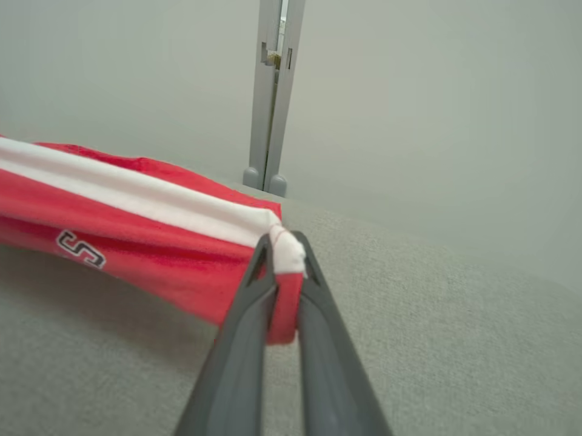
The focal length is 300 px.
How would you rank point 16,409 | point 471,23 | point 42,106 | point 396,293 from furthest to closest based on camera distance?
point 42,106, point 471,23, point 396,293, point 16,409

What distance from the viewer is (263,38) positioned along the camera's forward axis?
0.559 meters

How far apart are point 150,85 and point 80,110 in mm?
275

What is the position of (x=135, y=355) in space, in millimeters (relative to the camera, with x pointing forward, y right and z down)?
(194, -104, 93)

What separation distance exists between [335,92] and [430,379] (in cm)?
49.8

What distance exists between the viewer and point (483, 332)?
0.275 meters

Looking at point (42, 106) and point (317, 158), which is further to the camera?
point (42, 106)

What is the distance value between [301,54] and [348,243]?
1.304ft

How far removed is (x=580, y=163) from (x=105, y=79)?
997mm

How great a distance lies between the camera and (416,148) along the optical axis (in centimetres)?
58.3

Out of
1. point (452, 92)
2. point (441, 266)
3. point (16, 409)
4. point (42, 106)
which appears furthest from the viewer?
point (42, 106)

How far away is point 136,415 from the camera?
169 millimetres

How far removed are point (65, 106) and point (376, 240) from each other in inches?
36.43

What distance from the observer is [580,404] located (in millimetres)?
237

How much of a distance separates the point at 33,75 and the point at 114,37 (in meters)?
0.349

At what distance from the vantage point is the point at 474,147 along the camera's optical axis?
551 mm

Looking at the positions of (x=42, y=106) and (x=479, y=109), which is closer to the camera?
(x=479, y=109)

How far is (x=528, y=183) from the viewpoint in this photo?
555 millimetres

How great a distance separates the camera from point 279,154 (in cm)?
67.9

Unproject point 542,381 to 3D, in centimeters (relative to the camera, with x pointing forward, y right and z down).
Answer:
(24.6, 20.2, 13.2)

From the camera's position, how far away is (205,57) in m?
0.610

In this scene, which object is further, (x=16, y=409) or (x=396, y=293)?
(x=396, y=293)

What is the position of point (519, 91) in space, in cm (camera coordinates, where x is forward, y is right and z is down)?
(48.8, 36.3, -20.1)
